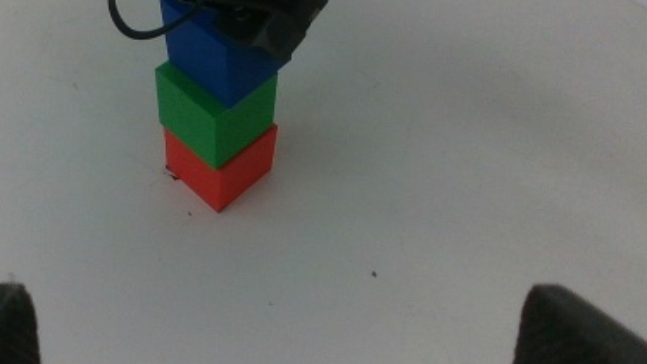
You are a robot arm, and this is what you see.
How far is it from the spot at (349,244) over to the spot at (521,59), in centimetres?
21.3 cm.
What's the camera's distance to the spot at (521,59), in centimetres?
60.4 cm.
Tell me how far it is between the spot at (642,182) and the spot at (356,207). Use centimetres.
20.1 cm.
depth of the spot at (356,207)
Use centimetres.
51.5 cm.
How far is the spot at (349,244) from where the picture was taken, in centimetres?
50.1 cm.
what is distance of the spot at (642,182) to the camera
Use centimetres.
56.3 cm.
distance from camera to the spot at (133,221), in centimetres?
48.4 cm.
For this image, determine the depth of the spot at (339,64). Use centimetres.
57.5 cm.
